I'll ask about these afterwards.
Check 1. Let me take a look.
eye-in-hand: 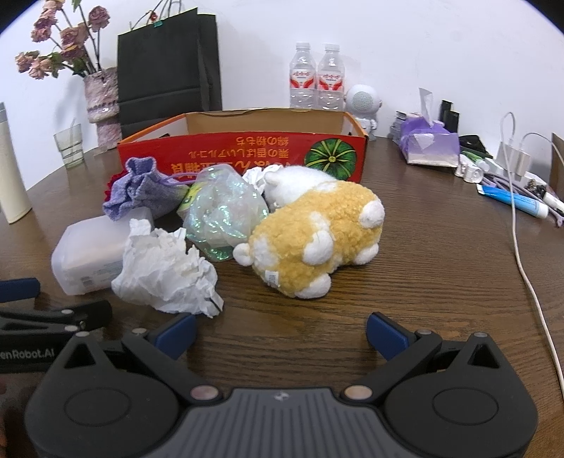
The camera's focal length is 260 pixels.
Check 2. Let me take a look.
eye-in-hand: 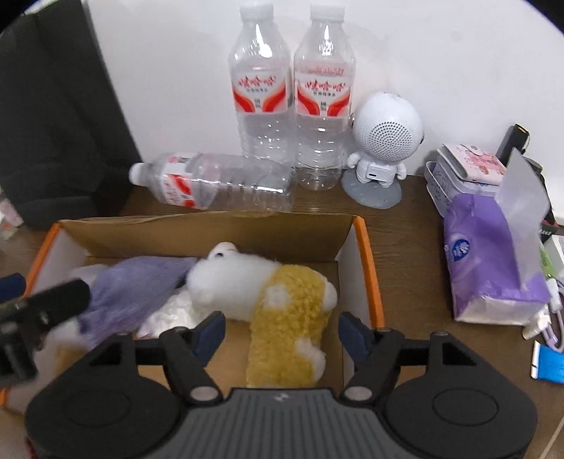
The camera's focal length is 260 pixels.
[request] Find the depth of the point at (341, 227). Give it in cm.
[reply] Approx. 21.6 centimetres.
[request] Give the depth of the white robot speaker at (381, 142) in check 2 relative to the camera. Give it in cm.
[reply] Approx. 24.0 centimetres.
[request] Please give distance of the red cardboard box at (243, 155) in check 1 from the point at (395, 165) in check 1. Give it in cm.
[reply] Approx. 26.4 centimetres.
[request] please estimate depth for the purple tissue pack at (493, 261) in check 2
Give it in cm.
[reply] Approx. 17.9 centimetres.
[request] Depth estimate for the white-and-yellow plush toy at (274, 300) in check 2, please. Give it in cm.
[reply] Approx. 18.1 centimetres.
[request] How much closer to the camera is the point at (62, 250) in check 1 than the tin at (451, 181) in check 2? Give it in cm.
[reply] 11.2 centimetres.
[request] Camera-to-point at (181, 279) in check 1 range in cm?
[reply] Approx. 15.1 centimetres.
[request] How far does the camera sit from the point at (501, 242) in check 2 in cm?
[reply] Approx. 17.8 centimetres.
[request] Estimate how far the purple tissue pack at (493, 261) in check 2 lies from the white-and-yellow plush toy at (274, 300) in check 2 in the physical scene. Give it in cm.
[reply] Approx. 19.7 centimetres.
